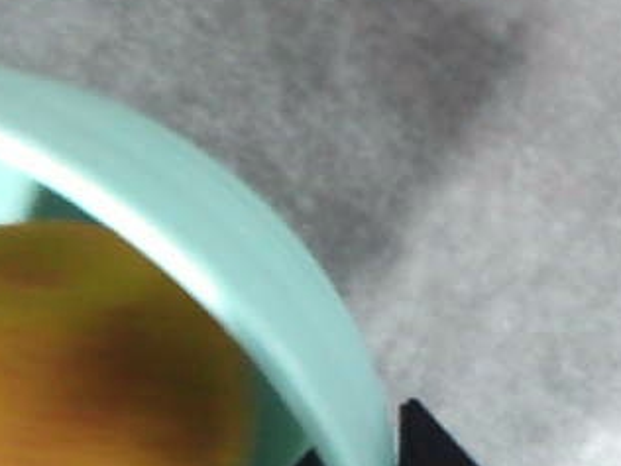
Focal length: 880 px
the mint-green bowl located at (230, 225) z-depth (centimeters): 10
nearest pick (the orange fruit located at (22, 439), point (484, 8)): orange fruit located at (22, 439)
larger camera distance point (580, 366) or point (2, 461): point (580, 366)
camera depth of point (616, 240) (centimeters): 13
Distance (the orange fruit located at (22, 439), the mint-green bowl located at (230, 225)) (centimeters): 3
point (34, 262) depth estimate (centimeters): 11
point (276, 213) range from camera (centimeters): 13
point (484, 8) / point (34, 262) distance (centimeters): 7
